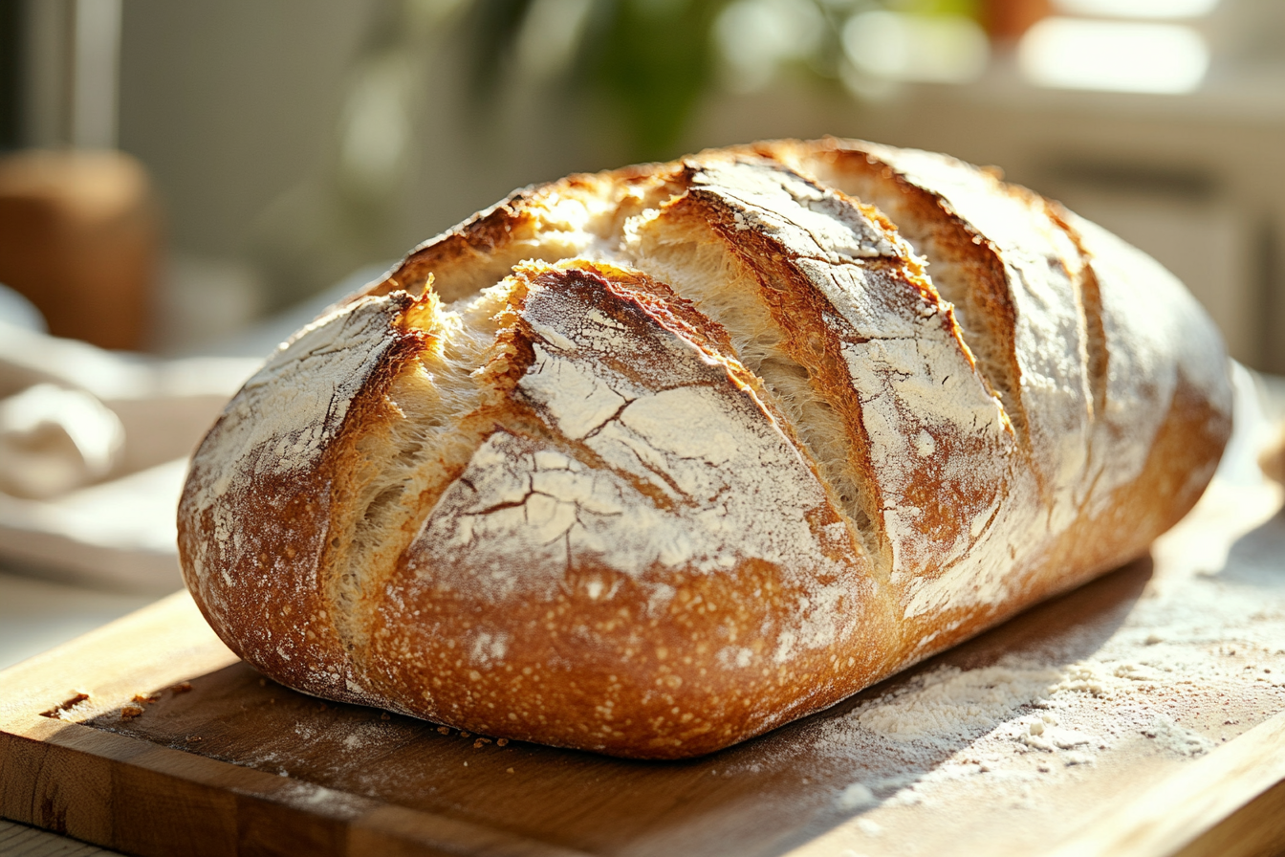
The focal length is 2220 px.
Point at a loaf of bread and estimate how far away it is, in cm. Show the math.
Pixel: (703, 448)
Edge pixels: (186, 555), (1220, 347)
Size in pixels = sqrt((1220 - 186)^2 + (555 - 347)^2) = 1055 px
Physical size ≈ 24.0 cm
Distance from the camera = focal length * physical size / size in pixels = 2220 * 24.0 / 1055 = 50.5 cm
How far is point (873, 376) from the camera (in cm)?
51.2
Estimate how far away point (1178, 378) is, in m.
0.606
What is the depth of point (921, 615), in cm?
52.0
